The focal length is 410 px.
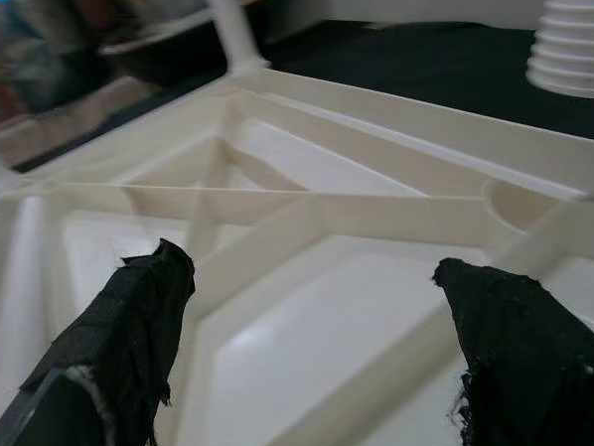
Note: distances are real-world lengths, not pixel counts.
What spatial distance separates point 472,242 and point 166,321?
174 mm

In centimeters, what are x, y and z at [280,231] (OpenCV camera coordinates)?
(-1.0, 0.6, 25.3)

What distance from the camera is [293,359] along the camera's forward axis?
19.5 cm

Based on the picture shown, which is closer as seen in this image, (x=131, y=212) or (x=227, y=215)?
(x=227, y=215)

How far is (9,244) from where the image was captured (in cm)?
35.2

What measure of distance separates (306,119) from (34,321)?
26.3 cm

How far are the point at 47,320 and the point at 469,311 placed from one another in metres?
0.253

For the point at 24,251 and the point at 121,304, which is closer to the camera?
the point at 121,304

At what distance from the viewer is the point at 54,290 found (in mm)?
286

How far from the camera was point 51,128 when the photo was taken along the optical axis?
89.7cm

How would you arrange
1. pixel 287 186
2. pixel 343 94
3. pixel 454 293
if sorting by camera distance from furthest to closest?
1. pixel 343 94
2. pixel 287 186
3. pixel 454 293

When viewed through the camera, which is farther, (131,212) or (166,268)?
(131,212)

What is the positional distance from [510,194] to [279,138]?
23.0 centimetres

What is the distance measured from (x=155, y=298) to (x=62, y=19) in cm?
104.0

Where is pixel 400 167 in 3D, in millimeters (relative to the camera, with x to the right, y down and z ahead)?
(71, -38, 277)

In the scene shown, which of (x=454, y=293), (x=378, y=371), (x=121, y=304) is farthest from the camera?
(x=378, y=371)

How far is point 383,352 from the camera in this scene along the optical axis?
15.1 centimetres

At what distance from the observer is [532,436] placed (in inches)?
2.71

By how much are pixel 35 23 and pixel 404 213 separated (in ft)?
3.158

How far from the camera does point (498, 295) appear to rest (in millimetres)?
80

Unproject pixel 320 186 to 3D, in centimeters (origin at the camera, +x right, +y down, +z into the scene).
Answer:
(1.7, -2.7, 29.8)

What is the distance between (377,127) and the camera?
330mm

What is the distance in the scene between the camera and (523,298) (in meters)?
0.074
